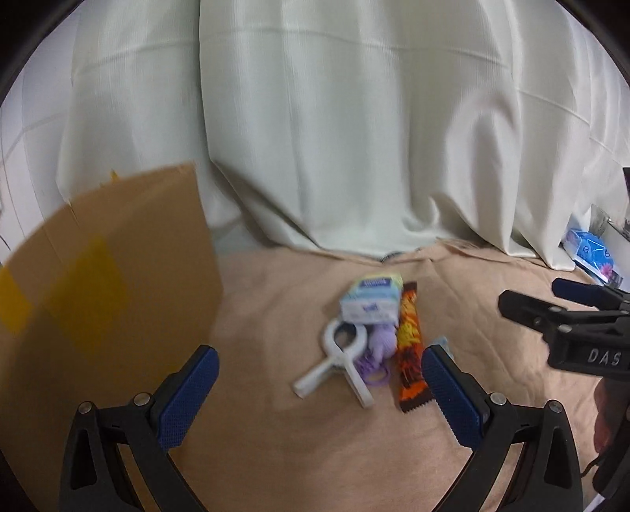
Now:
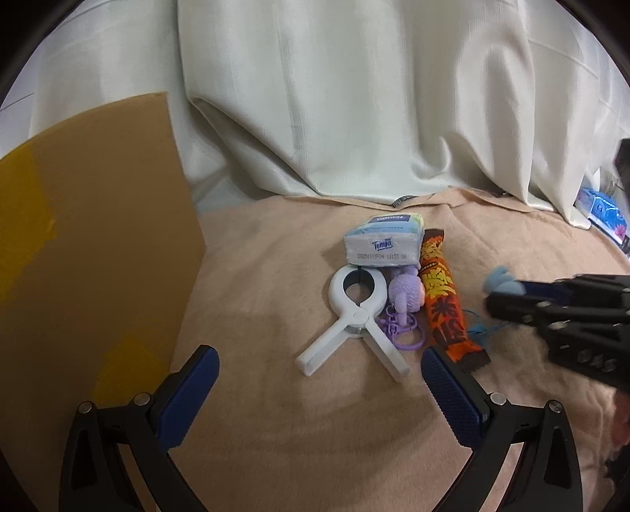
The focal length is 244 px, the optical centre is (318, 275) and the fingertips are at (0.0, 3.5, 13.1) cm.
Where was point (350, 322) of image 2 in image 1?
[334, 362]
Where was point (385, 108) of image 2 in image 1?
[380, 171]
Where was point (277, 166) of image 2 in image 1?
[284, 223]
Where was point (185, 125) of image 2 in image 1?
[207, 180]
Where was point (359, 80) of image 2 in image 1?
[358, 147]
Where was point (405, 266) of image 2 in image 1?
[387, 324]
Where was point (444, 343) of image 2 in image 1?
[406, 382]
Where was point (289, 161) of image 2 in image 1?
[295, 220]
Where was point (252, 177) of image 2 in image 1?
[263, 229]
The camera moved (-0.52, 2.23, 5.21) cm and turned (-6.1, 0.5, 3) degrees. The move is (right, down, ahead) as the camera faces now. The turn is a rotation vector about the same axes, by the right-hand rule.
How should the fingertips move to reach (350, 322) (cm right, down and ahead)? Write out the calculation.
Match in image 1: (334, 362)
Lens distortion: too large to triangulate
Depth ~ 14.3 cm
Right of the camera = (x - centre x) * depth / focal length = (350 - 318) * 14.3 / 244 = 1.9 cm
Down from the camera = (y - centre y) * depth / focal length = (322 - 275) * 14.3 / 244 = 2.8 cm
From the fingertips = (right, down, depth) - fingertips = (1.9, 2.8, 14.3) - (0.0, 3.5, 13.1) = (1.9, -0.7, 1.2) cm
Between the fingers? maybe
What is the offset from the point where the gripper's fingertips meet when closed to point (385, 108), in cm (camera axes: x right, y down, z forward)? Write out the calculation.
Match in image 1: (380, 171)
Lens distortion: too large to triangulate
Depth ~ 22.7 cm
Right of the camera ~ 7.7 cm
Down from the camera ~ -19.3 cm
From the fingertips = (right, down, depth) - fingertips = (7.7, -19.3, 22.7) - (0.0, 3.5, 13.1) = (7.7, -22.8, 9.6) cm
Between the fingers? no
